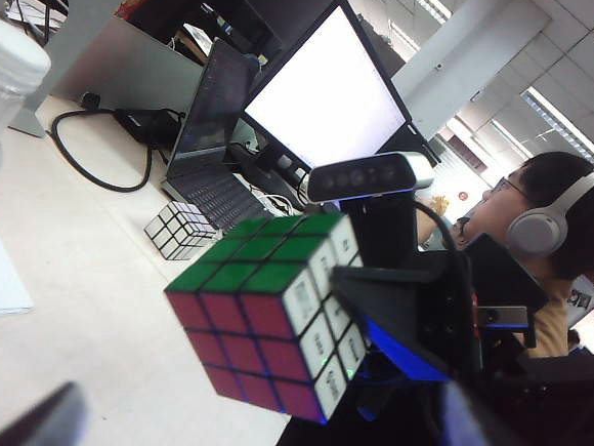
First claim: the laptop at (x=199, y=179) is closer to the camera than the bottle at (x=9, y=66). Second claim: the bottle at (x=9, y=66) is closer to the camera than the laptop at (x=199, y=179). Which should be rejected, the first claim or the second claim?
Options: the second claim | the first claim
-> the first claim
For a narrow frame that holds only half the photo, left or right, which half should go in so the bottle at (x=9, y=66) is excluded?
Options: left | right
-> right
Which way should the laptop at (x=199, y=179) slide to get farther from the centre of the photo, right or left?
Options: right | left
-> left
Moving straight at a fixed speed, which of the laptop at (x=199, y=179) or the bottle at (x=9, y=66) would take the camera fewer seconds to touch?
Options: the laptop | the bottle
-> the bottle
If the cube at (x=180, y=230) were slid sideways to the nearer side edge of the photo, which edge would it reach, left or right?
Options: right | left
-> left
